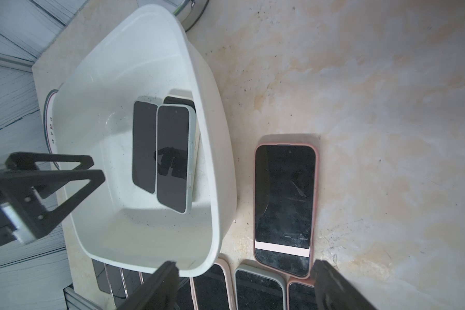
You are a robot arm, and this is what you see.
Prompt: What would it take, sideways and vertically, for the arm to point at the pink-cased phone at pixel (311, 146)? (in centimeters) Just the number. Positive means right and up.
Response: 6.8, 2.0

